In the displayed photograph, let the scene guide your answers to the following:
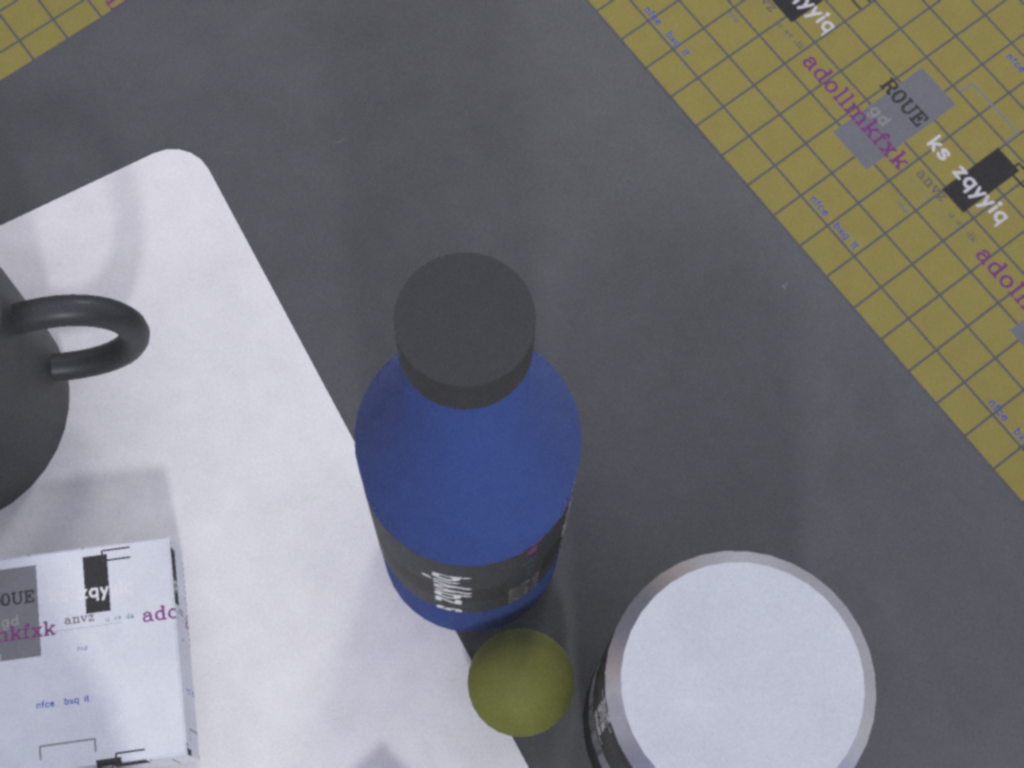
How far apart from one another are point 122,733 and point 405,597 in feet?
0.326

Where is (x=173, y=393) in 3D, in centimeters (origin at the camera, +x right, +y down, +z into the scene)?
(-11.9, 0.3, 58.6)

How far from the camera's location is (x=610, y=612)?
0.566 metres

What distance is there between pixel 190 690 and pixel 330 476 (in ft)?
0.283

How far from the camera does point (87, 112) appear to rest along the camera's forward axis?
24.34 inches

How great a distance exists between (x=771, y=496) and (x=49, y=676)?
0.814 ft

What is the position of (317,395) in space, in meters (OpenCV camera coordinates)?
(-0.068, 0.004, 0.587)

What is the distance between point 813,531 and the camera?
576 millimetres

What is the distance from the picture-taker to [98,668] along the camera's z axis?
1.744 ft

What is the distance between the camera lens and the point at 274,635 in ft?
1.841

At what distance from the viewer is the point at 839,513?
0.578 m

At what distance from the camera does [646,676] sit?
451mm

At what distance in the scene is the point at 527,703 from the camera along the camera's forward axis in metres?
0.524

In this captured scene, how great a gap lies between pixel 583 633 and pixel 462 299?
9.35 inches

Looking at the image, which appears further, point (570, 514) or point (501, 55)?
point (501, 55)

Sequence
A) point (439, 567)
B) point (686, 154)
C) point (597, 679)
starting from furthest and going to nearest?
point (686, 154) > point (597, 679) > point (439, 567)

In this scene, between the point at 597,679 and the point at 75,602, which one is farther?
the point at 75,602
